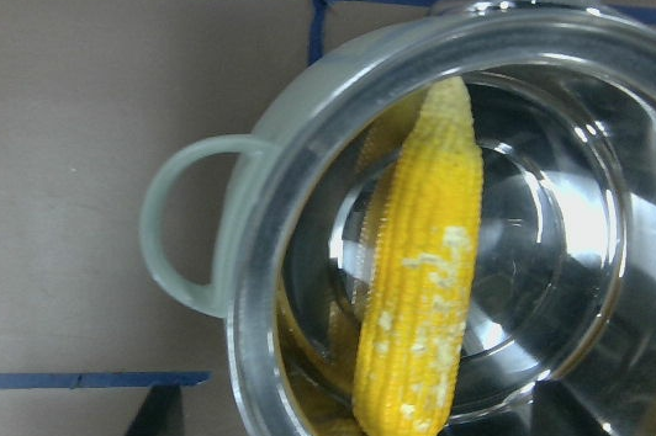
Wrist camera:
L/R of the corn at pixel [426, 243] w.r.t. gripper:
right
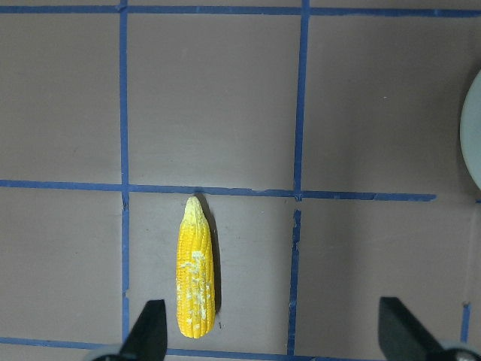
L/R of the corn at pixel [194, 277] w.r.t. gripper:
left
